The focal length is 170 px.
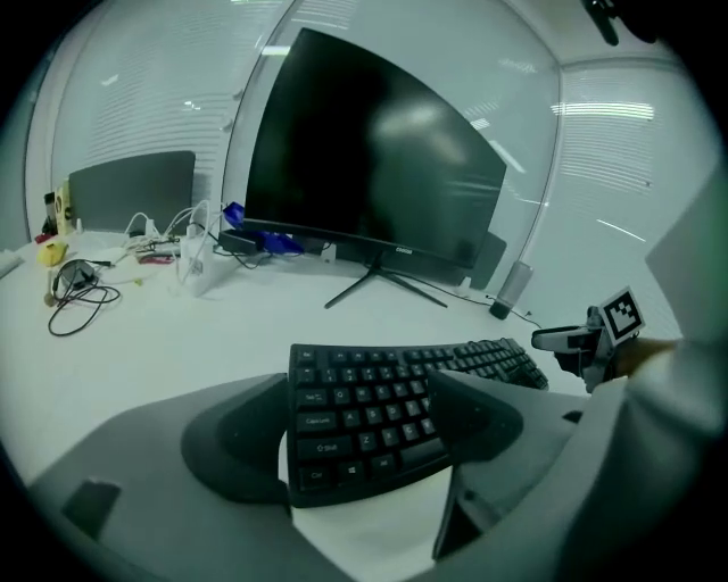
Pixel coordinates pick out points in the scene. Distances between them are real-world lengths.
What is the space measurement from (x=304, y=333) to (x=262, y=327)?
0.194ft

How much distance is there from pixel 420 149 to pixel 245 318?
0.416 m

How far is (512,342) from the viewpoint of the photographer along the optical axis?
278 millimetres

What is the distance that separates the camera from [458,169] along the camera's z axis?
0.312 m

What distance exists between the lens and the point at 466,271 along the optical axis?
0.596 m

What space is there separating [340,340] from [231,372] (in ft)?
0.469

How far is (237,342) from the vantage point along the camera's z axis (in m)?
0.180

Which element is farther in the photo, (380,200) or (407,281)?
(407,281)

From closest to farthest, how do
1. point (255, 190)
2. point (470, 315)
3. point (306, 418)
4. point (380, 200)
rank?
point (306, 418), point (255, 190), point (380, 200), point (470, 315)

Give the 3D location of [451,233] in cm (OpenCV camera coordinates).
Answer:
(21.7, -14.4, 38.9)

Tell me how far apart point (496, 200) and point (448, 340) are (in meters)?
0.449

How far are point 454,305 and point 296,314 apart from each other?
0.424 m

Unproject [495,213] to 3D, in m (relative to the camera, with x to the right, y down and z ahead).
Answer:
(0.522, -0.310, 0.549)

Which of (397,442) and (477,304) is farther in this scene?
(477,304)

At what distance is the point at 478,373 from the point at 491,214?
1.665 feet

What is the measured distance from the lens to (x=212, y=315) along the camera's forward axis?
0.646ft

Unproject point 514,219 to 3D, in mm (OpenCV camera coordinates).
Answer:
(664, -314, 579)

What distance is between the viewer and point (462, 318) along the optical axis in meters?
0.404

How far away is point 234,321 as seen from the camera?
0.205 m

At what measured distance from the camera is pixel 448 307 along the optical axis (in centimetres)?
44.1

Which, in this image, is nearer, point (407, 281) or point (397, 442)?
point (397, 442)

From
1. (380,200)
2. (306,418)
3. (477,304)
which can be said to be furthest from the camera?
(477,304)

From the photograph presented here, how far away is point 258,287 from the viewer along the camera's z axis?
0.286 m
